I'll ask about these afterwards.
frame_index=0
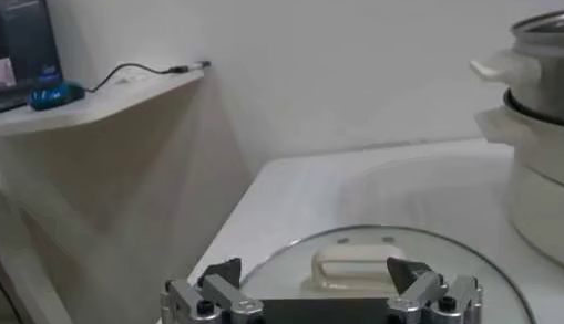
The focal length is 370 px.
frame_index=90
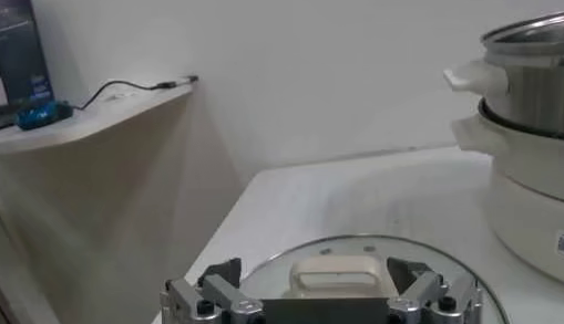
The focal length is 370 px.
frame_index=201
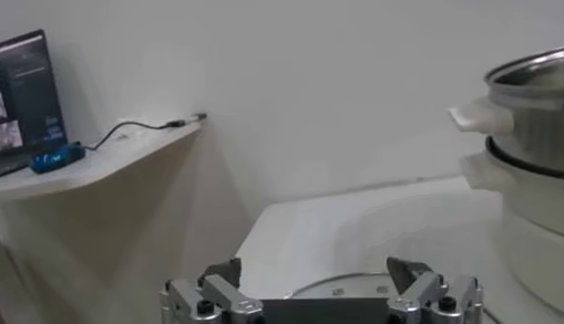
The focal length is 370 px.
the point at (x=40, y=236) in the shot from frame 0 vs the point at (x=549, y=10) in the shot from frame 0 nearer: The point at (x=549, y=10) in the shot from frame 0.
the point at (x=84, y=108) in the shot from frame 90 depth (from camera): 67.1 centimetres.
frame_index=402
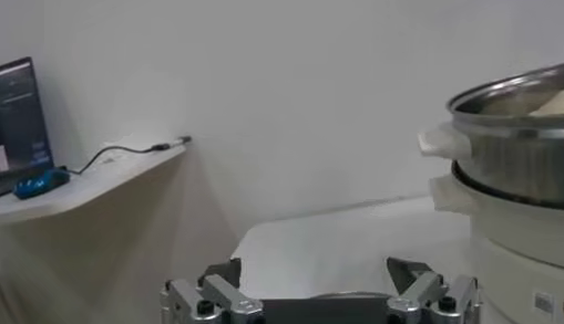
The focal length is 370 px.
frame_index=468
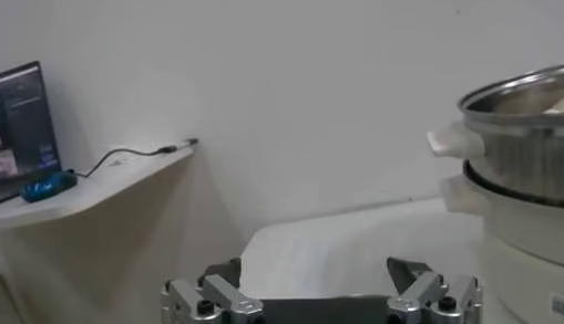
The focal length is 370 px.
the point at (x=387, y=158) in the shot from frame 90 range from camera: 69.0 centimetres.
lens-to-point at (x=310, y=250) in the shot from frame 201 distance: 55.1 centimetres.
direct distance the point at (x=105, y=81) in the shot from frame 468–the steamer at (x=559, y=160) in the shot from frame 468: 81.0 centimetres.
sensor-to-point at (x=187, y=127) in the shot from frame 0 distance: 80.5 centimetres.
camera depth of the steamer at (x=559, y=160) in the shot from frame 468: 25.6 centimetres.
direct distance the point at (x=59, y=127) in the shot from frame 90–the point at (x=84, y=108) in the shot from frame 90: 18.0 centimetres.
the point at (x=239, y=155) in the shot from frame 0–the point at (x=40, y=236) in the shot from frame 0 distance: 66.3 centimetres.
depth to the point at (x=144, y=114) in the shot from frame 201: 80.2 centimetres.
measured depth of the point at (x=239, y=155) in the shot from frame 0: 80.3 centimetres.
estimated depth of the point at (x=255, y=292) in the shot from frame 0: 39.0 centimetres.
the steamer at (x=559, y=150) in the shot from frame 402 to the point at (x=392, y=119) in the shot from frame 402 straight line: 43.8 centimetres.
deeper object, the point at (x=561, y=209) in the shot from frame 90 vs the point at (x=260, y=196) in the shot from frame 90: The point at (x=260, y=196) in the shot from frame 90.
